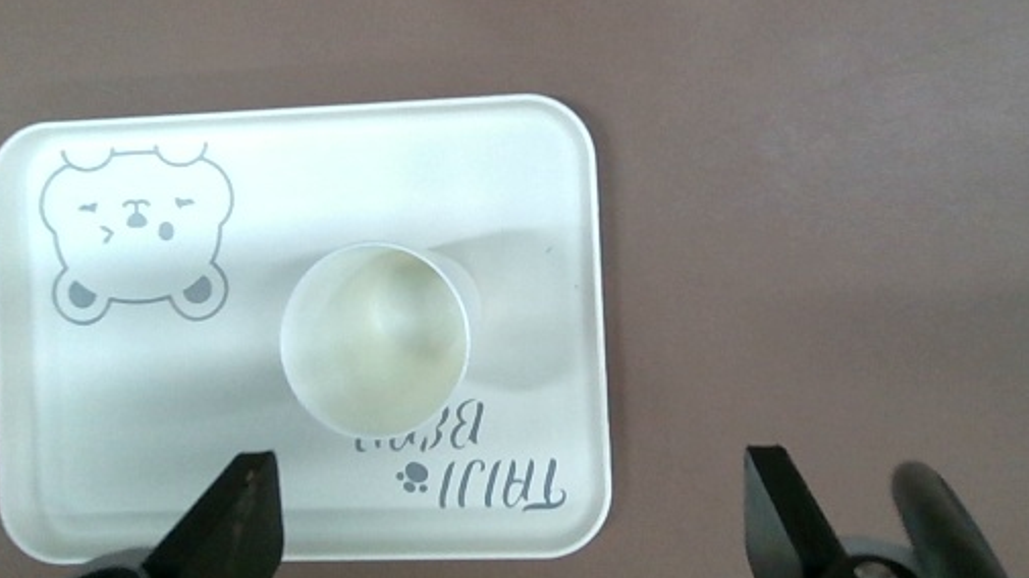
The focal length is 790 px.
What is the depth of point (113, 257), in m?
0.40
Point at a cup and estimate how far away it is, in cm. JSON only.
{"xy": [380, 318], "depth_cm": 38.9}
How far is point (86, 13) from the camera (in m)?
0.41
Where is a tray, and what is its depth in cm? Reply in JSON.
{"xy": [157, 241], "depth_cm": 39.9}
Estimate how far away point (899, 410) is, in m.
0.37
